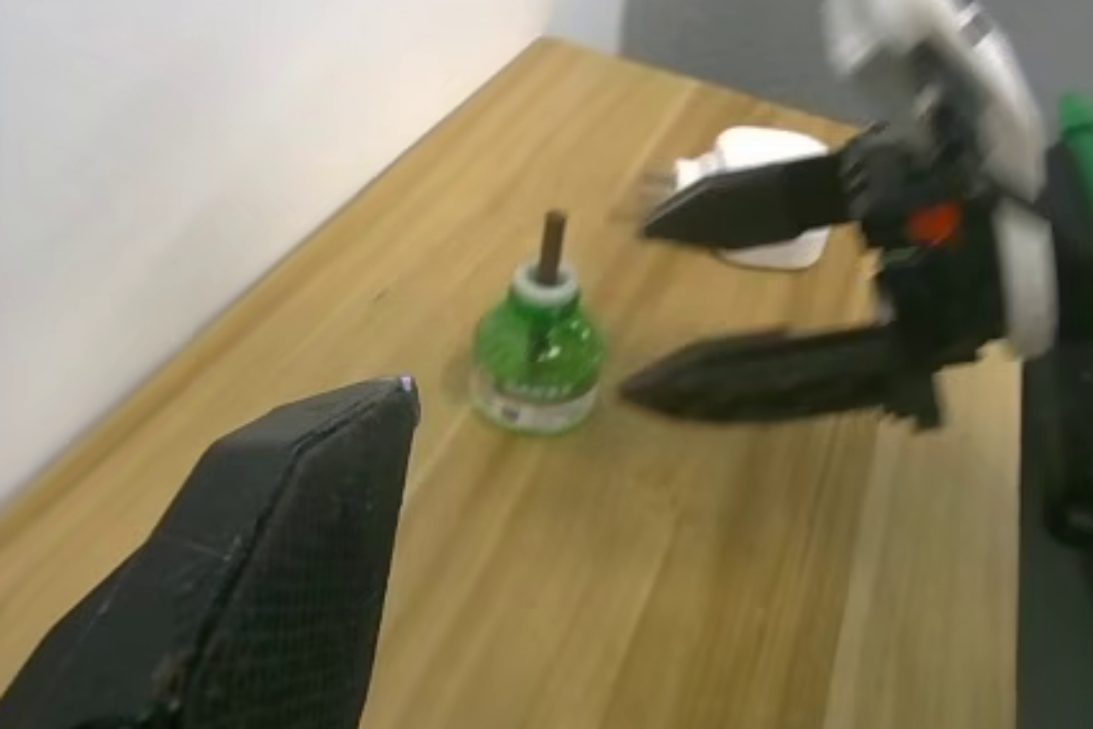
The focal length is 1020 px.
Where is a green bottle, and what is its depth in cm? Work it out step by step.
Location: (540, 347)
Edge pixels: (526, 433), (558, 212)
Size in pixels = √((558 − 526)² + (433 − 212)²) = 223 px
Real size ≈ 7.8 cm
Distance from the camera = focal length × real size ÷ size in pixels = 1020 × 7.8 ÷ 223 = 35.7 cm
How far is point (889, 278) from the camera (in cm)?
26.9
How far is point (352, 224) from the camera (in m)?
0.426
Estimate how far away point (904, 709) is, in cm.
29.6
